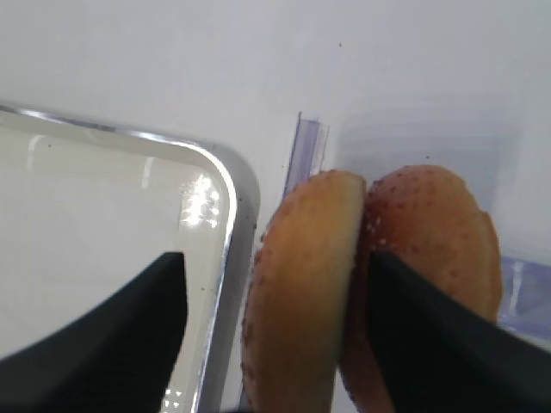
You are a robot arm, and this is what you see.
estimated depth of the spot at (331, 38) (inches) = 8.2
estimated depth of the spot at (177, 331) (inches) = 4.4
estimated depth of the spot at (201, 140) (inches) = 8.5
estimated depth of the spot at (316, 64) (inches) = 8.2
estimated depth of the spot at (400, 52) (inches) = 8.1
